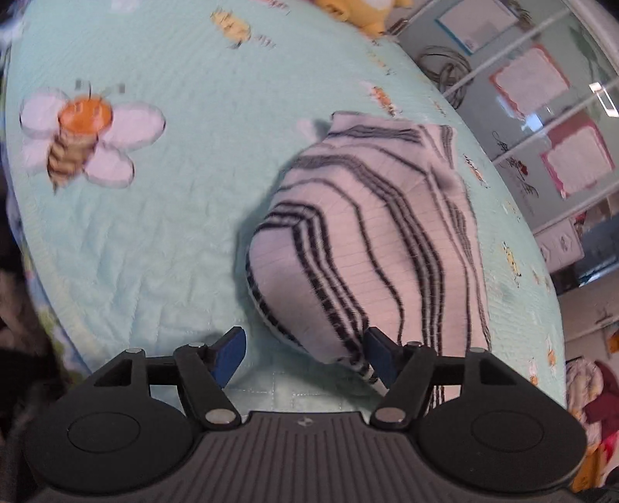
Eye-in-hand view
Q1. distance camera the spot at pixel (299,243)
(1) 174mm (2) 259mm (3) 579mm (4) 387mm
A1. (1)

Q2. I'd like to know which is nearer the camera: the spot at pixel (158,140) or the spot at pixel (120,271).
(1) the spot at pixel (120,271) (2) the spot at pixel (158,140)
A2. (1)

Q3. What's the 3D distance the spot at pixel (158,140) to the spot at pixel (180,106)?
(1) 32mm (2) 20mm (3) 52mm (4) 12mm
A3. (3)

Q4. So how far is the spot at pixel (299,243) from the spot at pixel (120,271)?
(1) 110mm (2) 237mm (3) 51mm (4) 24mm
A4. (1)

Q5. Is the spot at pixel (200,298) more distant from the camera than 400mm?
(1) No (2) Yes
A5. (1)

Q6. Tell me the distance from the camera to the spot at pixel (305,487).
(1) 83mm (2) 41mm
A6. (2)

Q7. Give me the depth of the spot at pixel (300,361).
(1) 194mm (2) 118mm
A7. (1)

